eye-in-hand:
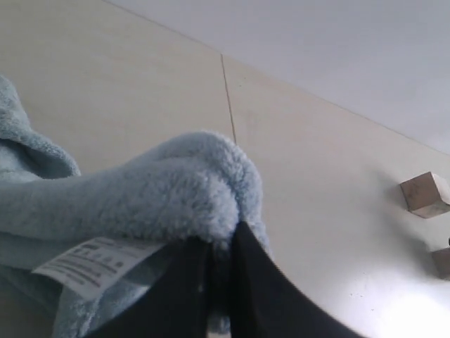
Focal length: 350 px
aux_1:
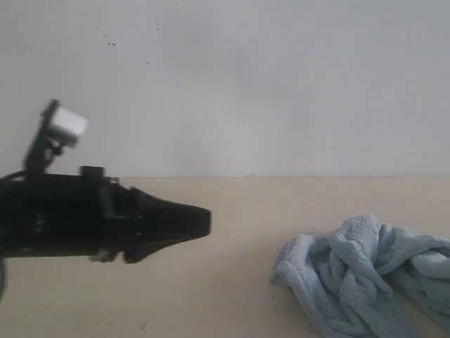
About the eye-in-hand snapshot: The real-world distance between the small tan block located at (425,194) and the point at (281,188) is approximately 43.7 cm.
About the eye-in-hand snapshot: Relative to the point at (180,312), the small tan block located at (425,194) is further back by 75.7 cm.
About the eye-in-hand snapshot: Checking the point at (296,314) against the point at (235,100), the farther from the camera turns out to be the point at (235,100).
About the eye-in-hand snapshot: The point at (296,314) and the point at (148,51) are 56.3 cm apart.
